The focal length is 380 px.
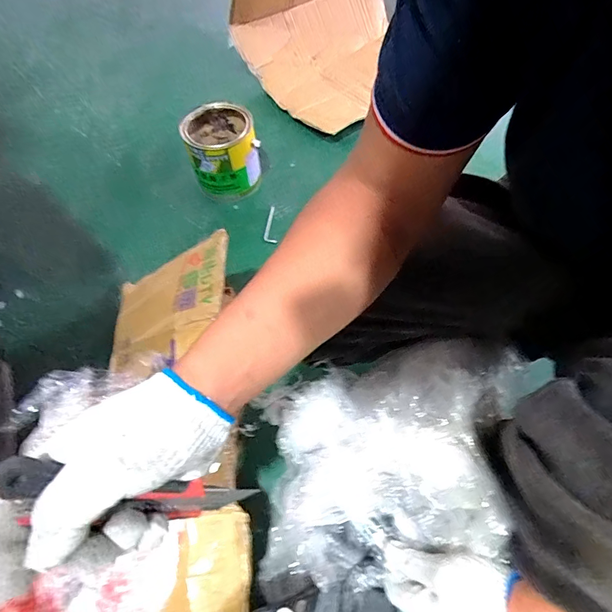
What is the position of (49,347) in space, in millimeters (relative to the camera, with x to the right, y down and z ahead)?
(-502, 82, 752)

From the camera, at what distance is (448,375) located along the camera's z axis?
412 mm

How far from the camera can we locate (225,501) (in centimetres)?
30.5

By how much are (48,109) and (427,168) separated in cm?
125.6

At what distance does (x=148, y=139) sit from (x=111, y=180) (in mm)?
180

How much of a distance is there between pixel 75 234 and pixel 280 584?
0.82 m

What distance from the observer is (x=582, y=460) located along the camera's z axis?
213mm

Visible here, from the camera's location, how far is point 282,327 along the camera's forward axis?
0.29 metres

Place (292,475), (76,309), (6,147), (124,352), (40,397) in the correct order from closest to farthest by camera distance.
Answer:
(40,397), (292,475), (124,352), (76,309), (6,147)

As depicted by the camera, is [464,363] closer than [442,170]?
No

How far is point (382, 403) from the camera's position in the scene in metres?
0.46

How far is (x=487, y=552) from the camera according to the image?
0.39 metres

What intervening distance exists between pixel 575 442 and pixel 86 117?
135.1 centimetres

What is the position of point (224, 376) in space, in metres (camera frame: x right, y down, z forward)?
(-0.058, 0.050, 0.273)

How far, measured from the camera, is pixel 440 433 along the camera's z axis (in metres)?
0.40

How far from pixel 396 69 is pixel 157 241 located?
2.420 feet

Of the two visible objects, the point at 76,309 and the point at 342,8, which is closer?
the point at 76,309

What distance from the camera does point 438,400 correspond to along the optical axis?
1.351 ft

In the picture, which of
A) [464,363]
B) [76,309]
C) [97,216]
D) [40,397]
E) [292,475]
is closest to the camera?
[40,397]

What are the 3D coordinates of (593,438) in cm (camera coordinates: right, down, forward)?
(15.5, 7.1, 20.7)

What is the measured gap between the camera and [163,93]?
1126mm

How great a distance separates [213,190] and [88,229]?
30.5 cm
